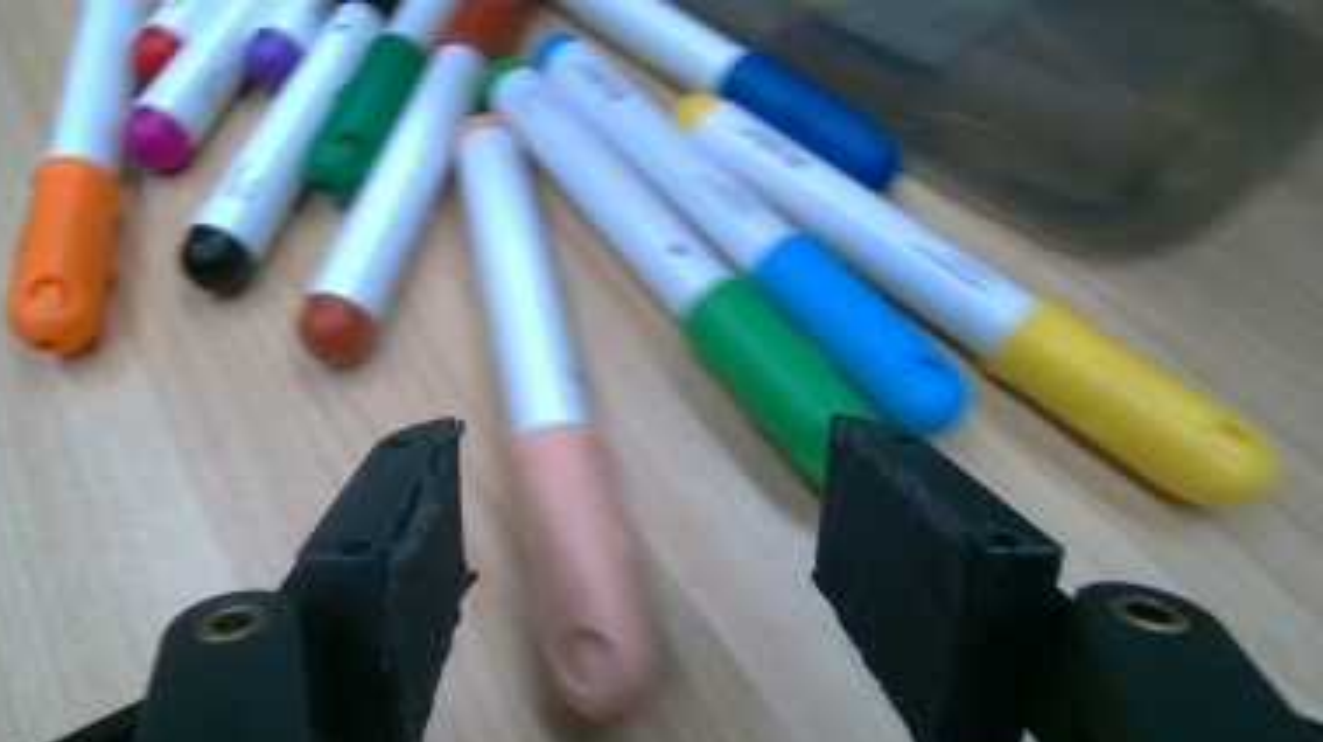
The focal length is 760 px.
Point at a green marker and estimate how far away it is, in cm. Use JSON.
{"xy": [372, 96], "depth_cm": 17.9}
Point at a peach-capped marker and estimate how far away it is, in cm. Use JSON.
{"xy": [589, 579], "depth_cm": 12.5}
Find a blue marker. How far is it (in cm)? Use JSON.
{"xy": [852, 323], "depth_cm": 14.2}
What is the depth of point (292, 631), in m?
0.06
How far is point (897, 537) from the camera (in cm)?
7.9
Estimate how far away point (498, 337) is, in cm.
15.2
